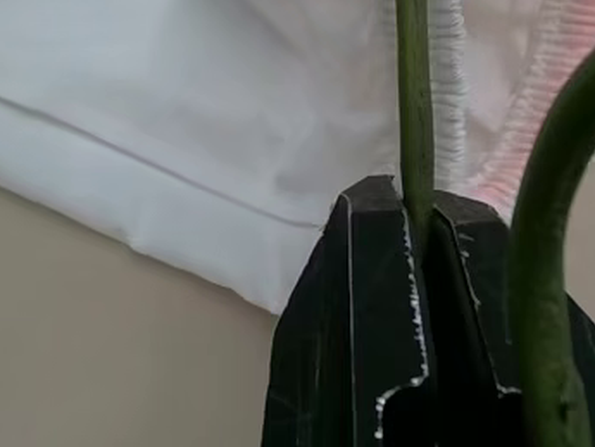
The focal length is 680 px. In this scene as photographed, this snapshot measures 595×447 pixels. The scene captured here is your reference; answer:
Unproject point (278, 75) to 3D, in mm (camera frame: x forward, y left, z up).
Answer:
(232, 6, 51)

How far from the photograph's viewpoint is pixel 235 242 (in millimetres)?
220

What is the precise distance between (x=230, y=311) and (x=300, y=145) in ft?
0.186

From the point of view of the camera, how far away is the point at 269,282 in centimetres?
21.8

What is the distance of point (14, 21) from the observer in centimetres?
22.6

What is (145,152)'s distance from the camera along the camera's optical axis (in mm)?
222

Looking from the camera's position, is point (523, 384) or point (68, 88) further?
point (68, 88)

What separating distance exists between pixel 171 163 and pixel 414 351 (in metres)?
0.173

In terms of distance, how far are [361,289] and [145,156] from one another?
16.7 cm

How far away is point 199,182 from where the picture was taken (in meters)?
0.223

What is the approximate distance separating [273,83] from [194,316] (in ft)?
0.264

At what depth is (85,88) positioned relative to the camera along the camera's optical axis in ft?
0.736

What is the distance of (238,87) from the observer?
0.231 metres

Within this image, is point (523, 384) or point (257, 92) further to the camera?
point (257, 92)

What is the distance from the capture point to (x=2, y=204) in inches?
8.31

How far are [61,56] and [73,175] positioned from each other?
4.2 cm

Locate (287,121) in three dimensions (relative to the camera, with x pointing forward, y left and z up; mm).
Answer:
(228, 3, 34)

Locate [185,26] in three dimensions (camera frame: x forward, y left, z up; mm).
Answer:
(237, 39, 69)

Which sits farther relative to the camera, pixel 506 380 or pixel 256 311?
pixel 256 311

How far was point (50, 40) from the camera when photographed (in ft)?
0.745
